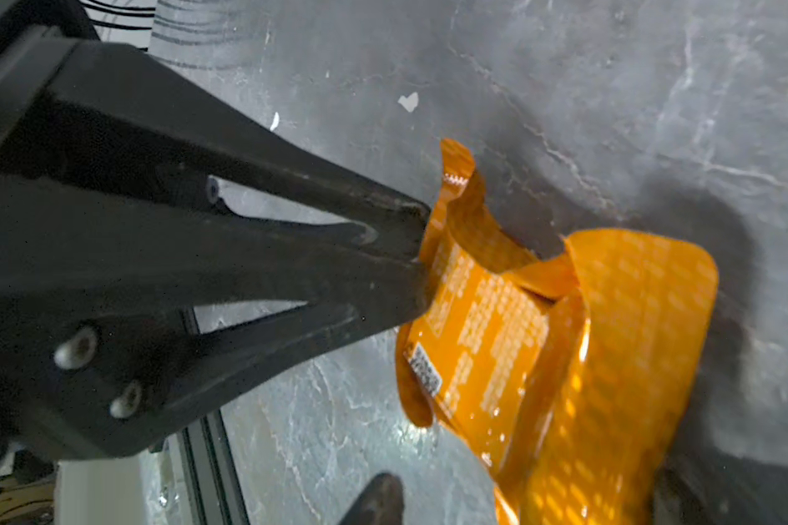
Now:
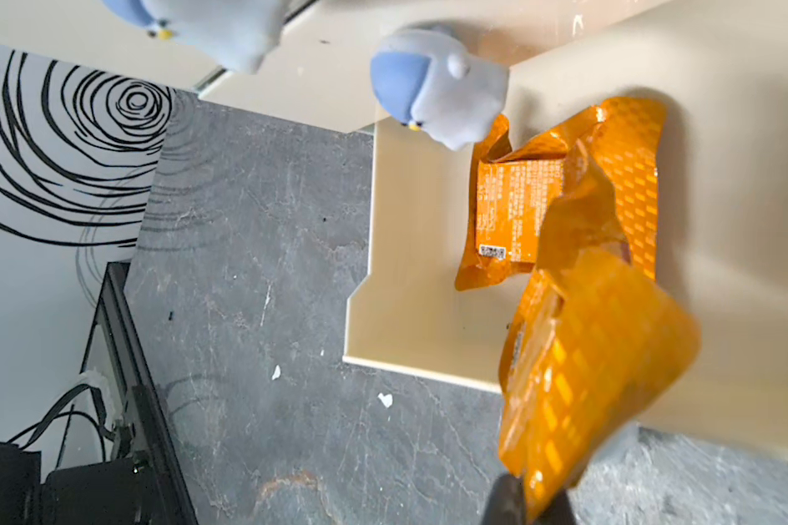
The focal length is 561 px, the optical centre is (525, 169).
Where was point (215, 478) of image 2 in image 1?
hidden
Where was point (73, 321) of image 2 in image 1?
hidden
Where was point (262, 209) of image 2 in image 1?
out of view
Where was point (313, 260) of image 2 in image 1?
out of view
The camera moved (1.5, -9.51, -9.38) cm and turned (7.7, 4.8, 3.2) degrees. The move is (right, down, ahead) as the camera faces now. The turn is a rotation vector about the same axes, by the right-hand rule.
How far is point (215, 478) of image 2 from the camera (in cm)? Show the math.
Same point in image 1: hidden, so can't triangulate
Depth ≈ 37.8 cm
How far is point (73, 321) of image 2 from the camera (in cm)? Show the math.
Same point in image 1: hidden, so can't triangulate
Depth ≈ 65.5 cm
